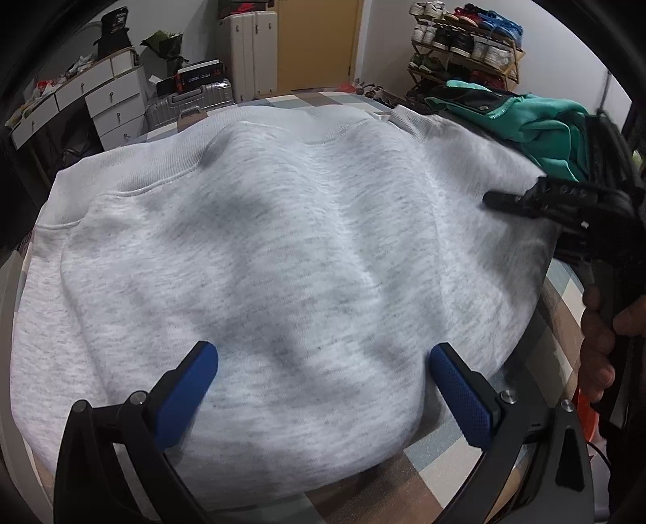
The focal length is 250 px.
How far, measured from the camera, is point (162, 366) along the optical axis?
9.6 centimetres

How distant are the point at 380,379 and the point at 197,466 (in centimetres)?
9.2

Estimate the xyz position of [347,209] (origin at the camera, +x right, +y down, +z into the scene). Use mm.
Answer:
(16, -40, 148)

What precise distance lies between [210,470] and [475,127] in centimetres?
51.4

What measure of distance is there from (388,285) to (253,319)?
6.7 cm

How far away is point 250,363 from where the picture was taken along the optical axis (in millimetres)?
102

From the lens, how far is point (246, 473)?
78 millimetres

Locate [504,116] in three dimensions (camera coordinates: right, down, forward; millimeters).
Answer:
(293, -254, 252)

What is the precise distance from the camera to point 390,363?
0.104 m

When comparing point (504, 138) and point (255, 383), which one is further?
point (504, 138)

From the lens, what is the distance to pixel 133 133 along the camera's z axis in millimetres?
953

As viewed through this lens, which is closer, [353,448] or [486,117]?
[353,448]

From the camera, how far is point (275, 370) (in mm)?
100

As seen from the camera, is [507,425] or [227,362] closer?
[507,425]

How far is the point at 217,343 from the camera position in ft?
0.351

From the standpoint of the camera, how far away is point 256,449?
0.081 meters

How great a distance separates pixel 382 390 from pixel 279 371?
4.6cm

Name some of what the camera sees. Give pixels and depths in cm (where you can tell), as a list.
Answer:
- teal garment (541, 125)
- shoe rack (464, 36)
- suitcase (189, 100): 85.4 cm
- large light grey sweatshirt (263, 258)
